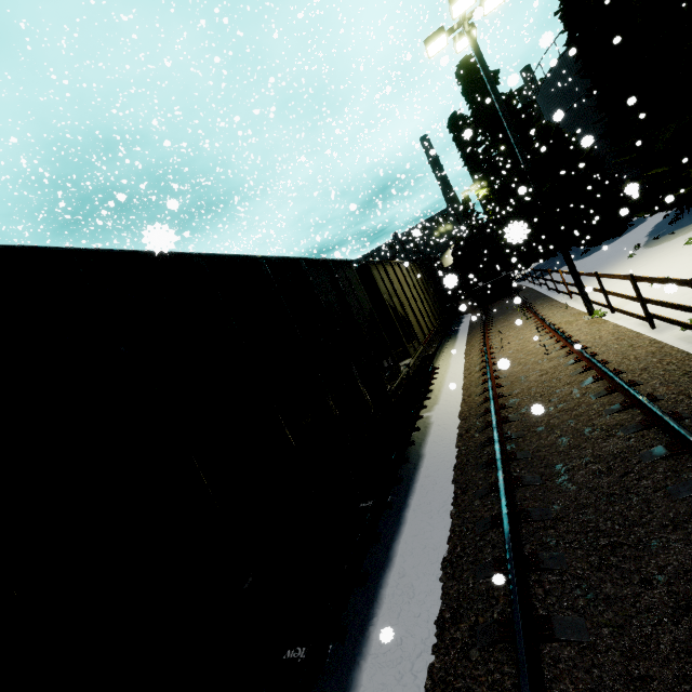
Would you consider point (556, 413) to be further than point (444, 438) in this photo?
No

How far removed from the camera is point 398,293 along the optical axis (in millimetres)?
10672

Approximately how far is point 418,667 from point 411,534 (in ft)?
5.59

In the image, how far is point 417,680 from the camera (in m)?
3.01

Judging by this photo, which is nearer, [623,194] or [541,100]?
[623,194]

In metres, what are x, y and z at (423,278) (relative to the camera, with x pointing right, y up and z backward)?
(3.75, 3.27, -16.77)

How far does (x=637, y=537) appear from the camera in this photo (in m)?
3.26

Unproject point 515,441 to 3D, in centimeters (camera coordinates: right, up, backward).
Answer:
(284, -161, -581)

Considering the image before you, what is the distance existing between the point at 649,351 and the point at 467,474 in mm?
4616

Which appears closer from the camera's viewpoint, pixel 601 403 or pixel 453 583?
pixel 453 583

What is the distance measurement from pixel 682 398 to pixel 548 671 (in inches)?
170

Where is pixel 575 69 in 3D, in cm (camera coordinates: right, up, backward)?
(1522, 1830, -2292)

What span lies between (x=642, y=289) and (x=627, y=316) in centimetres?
169

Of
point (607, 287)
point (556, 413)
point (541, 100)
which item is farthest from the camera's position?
point (541, 100)

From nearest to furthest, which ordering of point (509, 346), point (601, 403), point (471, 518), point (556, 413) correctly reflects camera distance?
point (471, 518)
point (601, 403)
point (556, 413)
point (509, 346)

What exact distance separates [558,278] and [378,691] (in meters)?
23.7

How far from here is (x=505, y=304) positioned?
70.7ft

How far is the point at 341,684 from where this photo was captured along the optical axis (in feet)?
10.4

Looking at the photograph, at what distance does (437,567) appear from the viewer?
4129mm

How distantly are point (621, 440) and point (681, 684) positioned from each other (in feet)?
9.99

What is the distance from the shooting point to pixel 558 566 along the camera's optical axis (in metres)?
3.32

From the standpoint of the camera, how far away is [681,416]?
447cm

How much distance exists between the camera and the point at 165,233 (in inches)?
70.0
